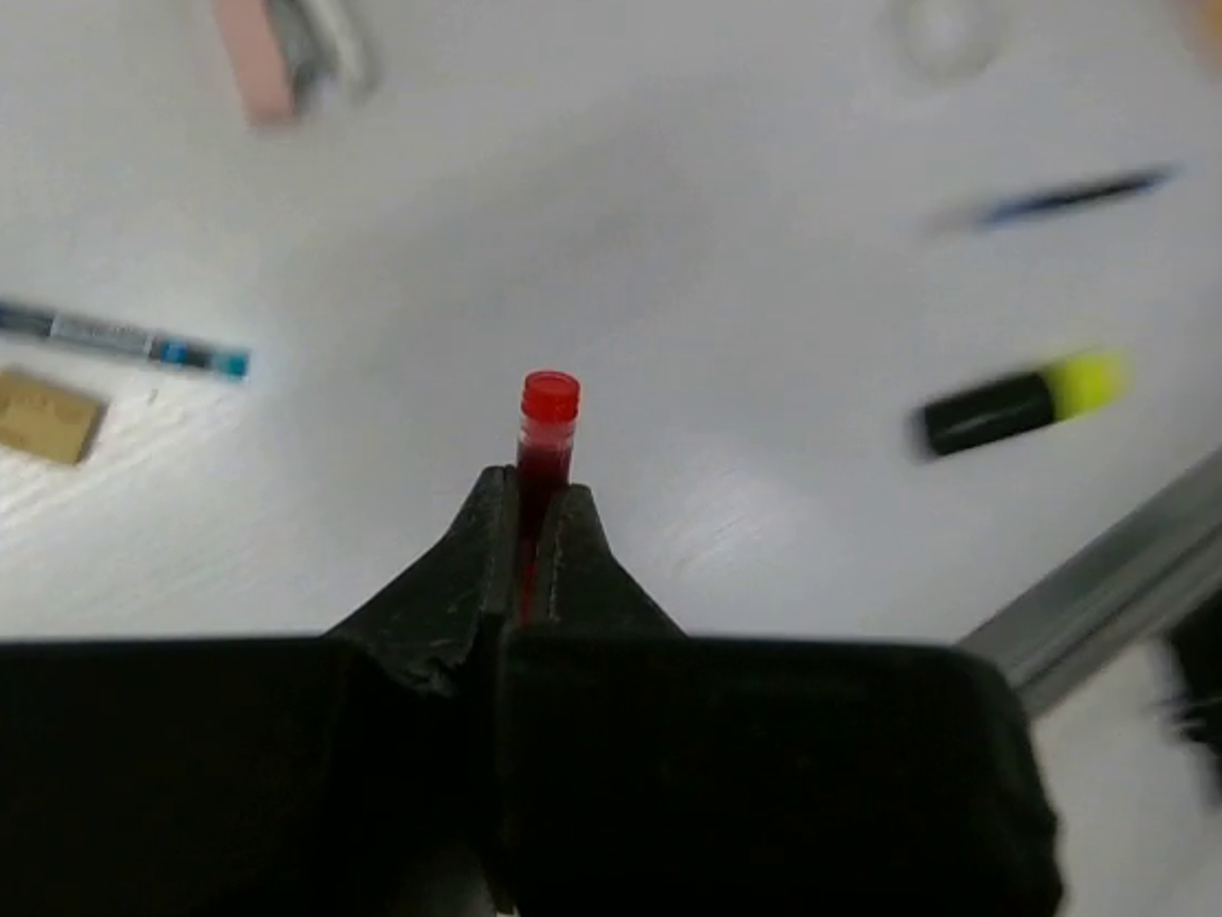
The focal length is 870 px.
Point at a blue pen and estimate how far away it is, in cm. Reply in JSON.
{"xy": [82, 333], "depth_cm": 28.2}
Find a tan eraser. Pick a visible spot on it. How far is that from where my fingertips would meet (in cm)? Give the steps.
Where the fingertips would meet: pixel (538, 494), depth ≈ 14.9 cm
Tan eraser: pixel (25, 412), depth ≈ 27.0 cm
Forward = object depth - fingertip depth = 27.0 - 14.9 = 12.1 cm
Right of the fingertips ≈ -16.7 cm
Down from the fingertips ≈ -1.2 cm
Straight-line distance = √(forward² + right² + down²) = √(12.1² + (-16.7)² + (-1.2)²) = 20.7 cm
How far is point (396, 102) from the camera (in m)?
0.31
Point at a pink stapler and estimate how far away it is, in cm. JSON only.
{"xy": [278, 3], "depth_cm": 27.6}
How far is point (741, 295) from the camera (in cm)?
35.6
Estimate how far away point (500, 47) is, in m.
0.32
